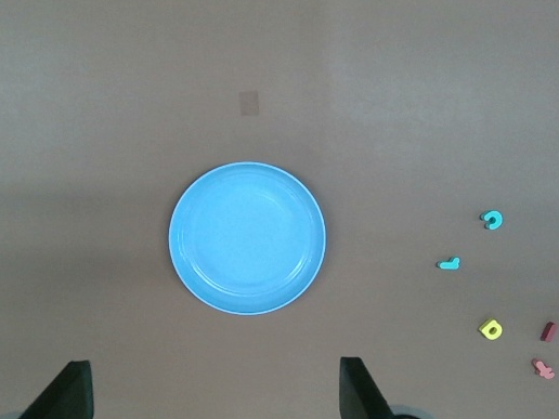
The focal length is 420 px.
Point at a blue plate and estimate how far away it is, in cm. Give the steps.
Position in the image: (247, 227)
Opposite edges: (169, 238), (325, 238)
Size in pixels = 325 - 169 = 156 px
Actual size ~ 19.9 cm
Depth = focal length * actual size / size in pixels = 420 * 19.9 / 156 = 53.6 cm
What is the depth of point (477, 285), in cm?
57.0
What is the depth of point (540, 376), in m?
0.595
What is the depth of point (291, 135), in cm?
53.3
